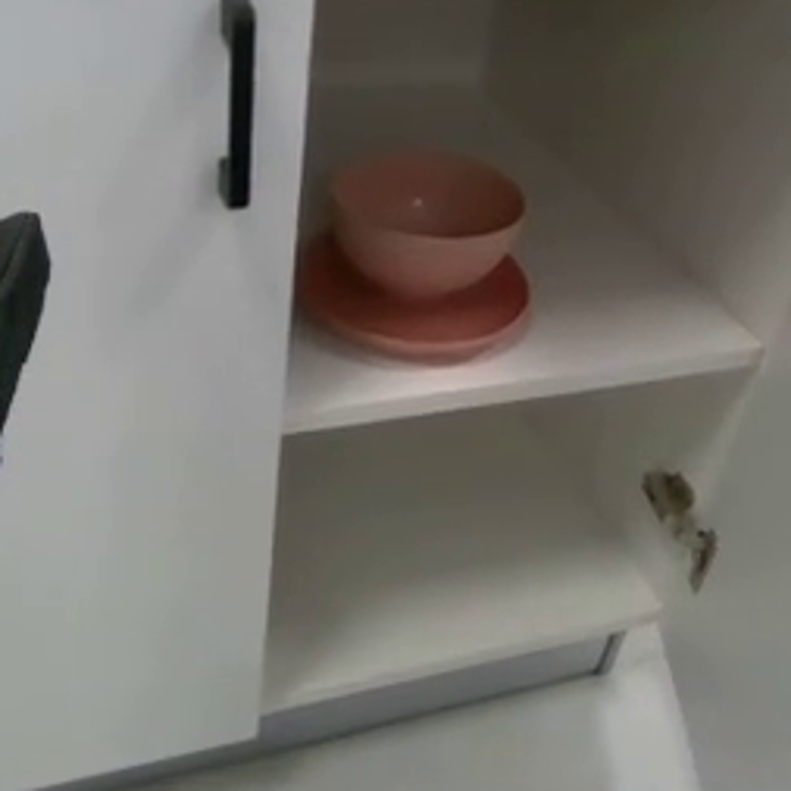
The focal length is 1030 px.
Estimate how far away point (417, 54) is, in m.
1.09
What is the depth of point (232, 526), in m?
0.64
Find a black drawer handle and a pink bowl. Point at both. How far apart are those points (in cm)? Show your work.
Black drawer handle: at (236, 10), depth ≈ 44.8 cm
Pink bowl: at (423, 251), depth ≈ 69.8 cm
Gap across the image ≈ 13.1 cm
Depth gap = 69.8 - 44.8 = 25.0 cm
Straight-line distance = √(gap across the image² + depth gap²) = √(13.1² + 25.0²) = 28.2 cm
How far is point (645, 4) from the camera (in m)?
0.84
